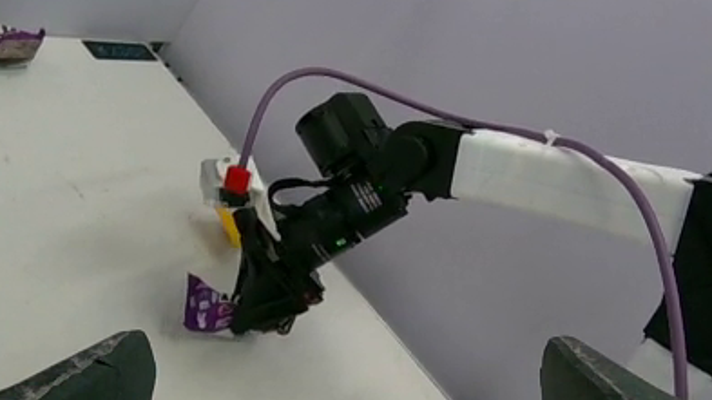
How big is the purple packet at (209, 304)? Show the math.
Actual size ≈ 4.3 cm
Opposite edges: (206, 332), (211, 287)
Size in pixels = √((211 − 206)² + (332 − 287)²) = 45 px
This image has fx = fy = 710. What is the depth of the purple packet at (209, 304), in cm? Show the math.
Distance from the camera = focal length × actual size ÷ size in pixels = 710 × 4.3 ÷ 45 = 67.8 cm
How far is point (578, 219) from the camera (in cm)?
52.2
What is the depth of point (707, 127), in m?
0.72
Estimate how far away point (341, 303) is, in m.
0.87
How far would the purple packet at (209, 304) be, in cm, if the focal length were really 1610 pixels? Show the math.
Distance from the camera = focal length × actual size ÷ size in pixels = 1610 × 4.3 ÷ 45 = 153.8 cm
